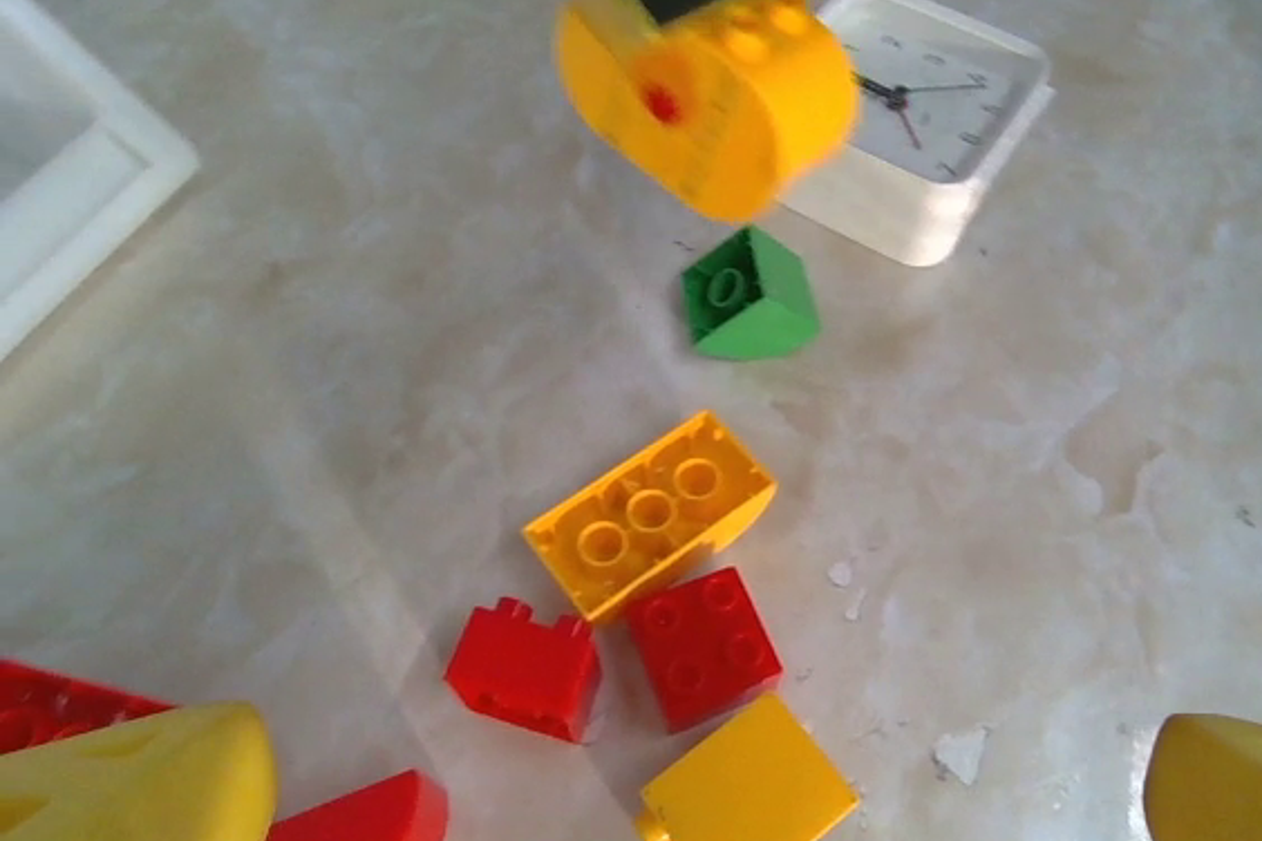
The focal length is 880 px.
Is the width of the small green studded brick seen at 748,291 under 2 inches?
yes
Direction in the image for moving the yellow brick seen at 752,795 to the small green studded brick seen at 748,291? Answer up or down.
up
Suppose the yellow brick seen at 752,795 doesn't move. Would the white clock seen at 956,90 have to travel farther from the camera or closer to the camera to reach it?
closer
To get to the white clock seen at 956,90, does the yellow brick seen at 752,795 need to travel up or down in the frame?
up
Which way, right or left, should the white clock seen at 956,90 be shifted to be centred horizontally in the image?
left
